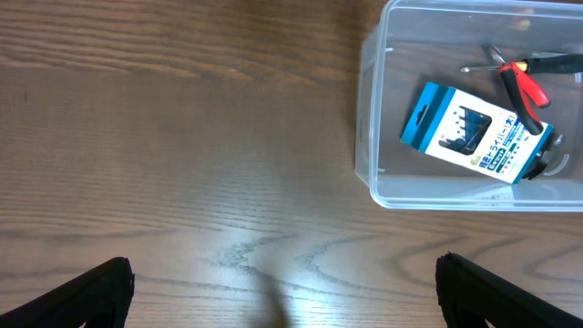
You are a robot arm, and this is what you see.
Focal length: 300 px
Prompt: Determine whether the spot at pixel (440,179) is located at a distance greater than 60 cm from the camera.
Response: No

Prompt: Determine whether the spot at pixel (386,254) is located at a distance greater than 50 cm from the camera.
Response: No

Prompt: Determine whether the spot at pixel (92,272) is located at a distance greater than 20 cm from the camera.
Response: No

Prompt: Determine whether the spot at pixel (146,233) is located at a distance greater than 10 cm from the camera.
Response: Yes

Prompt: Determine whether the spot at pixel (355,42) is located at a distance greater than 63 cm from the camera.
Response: No

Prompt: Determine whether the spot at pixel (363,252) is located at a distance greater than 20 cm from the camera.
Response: Yes

